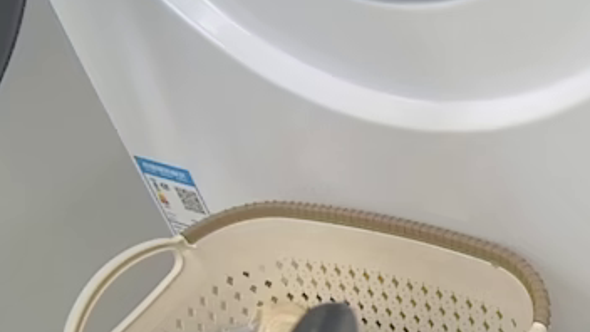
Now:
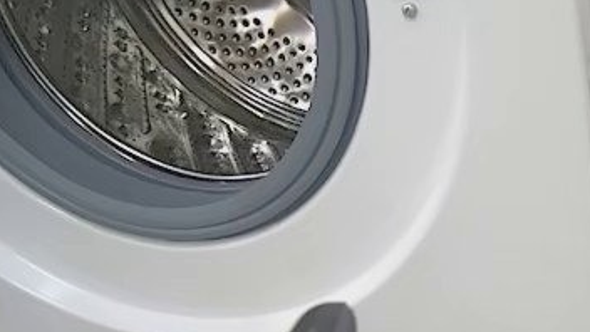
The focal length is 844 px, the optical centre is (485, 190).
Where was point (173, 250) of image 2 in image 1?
[355, 1]
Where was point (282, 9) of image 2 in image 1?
out of view
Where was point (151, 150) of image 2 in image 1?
out of view
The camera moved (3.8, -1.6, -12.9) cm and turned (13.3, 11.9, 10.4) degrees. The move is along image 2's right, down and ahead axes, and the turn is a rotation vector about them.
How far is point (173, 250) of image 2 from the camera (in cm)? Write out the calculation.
In image 1: (355, 1)
Lens distortion: small
With the camera's turn undone = (355, 1) rotated by (-13.3, -11.9, -10.4) degrees = (156, 238)
Disparity in x = 156 - 173 = -17 px
Pixels from centre = 156 - 485 = -329 px
Depth = (focal length × move right - pixels from centre × move ahead) / disparity = (844 × 3.8 - (-329) × (-12.9)) / (-17) = (3207.2 - 4244.1) / (-17) = -1036.9 / (-17) = 61.0 cm
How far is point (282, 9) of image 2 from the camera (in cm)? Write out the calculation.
In image 1: out of view, so can't triangulate
Depth ≈ 77.8 cm
